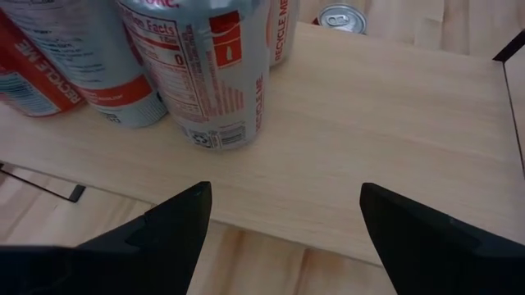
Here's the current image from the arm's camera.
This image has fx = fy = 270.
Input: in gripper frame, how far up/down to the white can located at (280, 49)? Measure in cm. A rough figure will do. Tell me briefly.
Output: Move 6 centimeters up.
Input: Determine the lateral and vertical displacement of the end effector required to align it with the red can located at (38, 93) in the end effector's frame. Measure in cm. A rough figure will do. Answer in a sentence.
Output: For a straight-on approach to the red can located at (38, 93), shift the end effector 15 centimeters to the left and 3 centimeters up.
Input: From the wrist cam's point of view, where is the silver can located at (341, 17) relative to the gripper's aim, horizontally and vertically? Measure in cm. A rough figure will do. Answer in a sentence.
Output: The gripper is lined up with the silver can located at (341, 17) once it moves 7 centimeters to the right and 9 centimeters up.
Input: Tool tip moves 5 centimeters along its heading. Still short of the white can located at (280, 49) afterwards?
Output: yes
